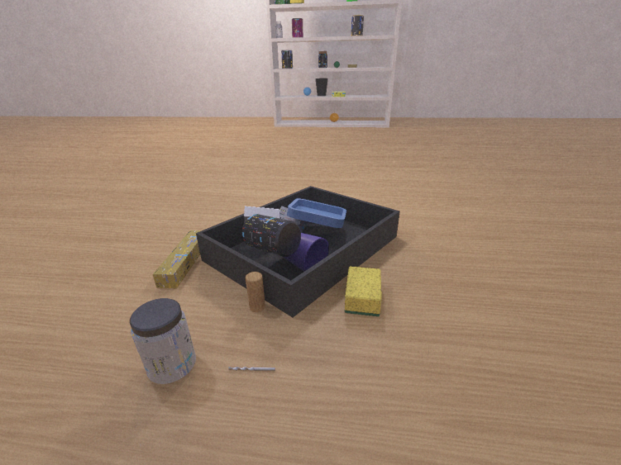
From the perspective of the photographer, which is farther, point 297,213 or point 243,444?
point 297,213

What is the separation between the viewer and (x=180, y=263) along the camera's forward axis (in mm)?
686

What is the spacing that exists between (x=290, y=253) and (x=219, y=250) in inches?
6.15

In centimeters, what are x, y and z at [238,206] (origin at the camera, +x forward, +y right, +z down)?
(104.1, -23.4, -8.3)

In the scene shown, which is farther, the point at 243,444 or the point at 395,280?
the point at 395,280

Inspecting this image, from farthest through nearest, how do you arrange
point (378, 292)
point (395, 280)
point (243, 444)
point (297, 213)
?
point (297, 213), point (395, 280), point (378, 292), point (243, 444)

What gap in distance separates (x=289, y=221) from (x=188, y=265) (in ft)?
0.877

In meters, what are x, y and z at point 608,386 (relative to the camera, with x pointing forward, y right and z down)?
(0.453, 0.424, 0.220)

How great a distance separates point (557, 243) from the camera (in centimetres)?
80.8

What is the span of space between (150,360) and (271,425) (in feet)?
0.613

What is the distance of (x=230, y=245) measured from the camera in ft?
2.625

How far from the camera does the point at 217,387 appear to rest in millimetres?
458

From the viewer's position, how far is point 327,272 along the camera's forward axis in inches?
24.86

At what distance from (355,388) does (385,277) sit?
28.3cm

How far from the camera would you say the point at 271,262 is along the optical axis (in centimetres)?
74.3

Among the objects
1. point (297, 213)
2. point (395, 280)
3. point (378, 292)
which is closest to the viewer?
point (378, 292)

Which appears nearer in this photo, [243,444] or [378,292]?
[243,444]

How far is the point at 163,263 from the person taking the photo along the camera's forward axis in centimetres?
68.4

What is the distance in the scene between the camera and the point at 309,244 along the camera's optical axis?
657 mm

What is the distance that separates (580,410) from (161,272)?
2.374 feet

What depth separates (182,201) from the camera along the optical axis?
109.1cm

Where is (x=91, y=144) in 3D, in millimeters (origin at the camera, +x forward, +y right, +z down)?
(1901, -1302, -525)

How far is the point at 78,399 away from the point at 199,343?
0.174 metres
